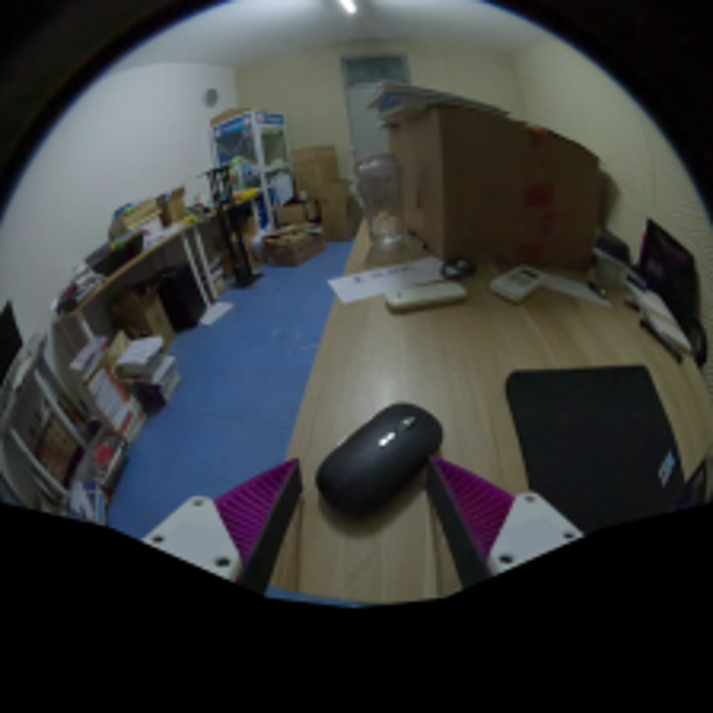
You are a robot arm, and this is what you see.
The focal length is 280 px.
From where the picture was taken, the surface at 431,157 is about 39.0 centimeters away.
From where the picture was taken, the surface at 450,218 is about 41.8 centimeters away.
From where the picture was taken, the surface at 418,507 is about 17.2 centimeters away.
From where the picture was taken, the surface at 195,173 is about 214.9 centimeters away.
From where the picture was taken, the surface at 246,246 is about 254.3 centimeters away.
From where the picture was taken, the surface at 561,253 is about 44.2 centimeters away.
